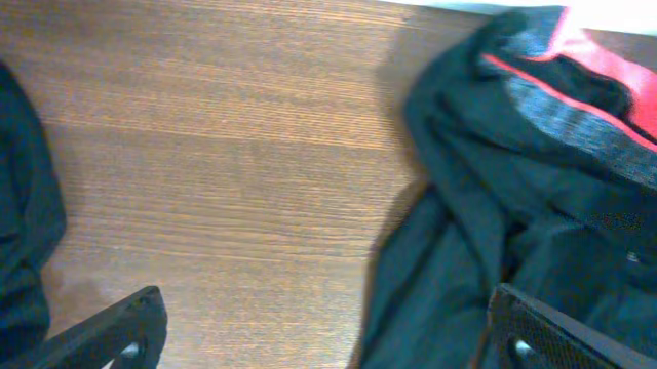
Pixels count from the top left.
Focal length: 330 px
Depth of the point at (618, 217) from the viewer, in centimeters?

30.4cm

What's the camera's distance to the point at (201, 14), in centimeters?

30.0cm

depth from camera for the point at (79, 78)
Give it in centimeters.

28.2cm

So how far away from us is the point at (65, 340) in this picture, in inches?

2.5in

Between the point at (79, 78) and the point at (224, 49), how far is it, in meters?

0.124m

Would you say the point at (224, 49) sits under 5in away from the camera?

No

